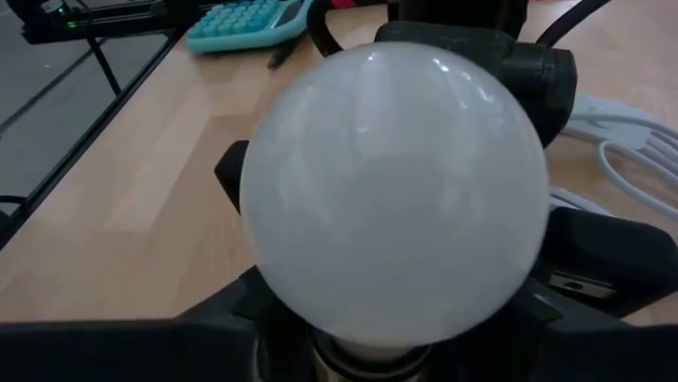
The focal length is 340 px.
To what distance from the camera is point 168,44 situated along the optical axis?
474mm

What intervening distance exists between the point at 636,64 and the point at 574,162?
0.146 meters

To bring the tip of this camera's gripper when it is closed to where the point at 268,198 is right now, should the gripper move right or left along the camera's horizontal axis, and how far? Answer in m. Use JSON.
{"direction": "left", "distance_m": 0.024}

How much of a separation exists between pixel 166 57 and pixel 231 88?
0.143 m

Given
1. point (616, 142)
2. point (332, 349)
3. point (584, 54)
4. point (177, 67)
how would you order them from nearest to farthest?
point (332, 349) < point (616, 142) < point (584, 54) < point (177, 67)

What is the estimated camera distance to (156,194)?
274 mm

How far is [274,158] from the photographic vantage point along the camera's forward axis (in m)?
0.062

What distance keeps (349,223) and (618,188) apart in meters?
0.239

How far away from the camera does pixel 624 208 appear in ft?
0.684

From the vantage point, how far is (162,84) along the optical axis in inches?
15.44

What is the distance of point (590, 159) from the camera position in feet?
0.775

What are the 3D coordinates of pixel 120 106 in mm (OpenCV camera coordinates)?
(-245, -94, 375)

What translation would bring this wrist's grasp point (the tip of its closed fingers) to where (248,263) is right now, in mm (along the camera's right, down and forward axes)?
(-71, 27, 111)

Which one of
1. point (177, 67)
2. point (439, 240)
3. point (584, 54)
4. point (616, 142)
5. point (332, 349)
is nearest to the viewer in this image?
point (439, 240)

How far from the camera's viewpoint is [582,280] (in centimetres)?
13.1

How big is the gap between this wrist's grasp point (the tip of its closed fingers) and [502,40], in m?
0.085

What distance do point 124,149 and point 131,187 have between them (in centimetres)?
6.0

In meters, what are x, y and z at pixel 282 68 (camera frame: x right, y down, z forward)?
(-0.066, -0.136, 0.377)

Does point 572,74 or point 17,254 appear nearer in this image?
point 572,74

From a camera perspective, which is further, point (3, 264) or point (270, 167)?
point (3, 264)

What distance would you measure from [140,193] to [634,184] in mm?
357

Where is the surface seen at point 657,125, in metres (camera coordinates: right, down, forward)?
(0.215, -0.045, 0.232)

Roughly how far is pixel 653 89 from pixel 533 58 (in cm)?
24.8

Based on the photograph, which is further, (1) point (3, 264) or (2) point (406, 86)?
(1) point (3, 264)

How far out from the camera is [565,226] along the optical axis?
0.423 feet

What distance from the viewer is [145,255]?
236 millimetres

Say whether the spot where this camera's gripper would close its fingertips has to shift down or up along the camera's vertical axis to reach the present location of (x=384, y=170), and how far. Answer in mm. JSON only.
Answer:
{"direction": "up", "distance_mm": 22}
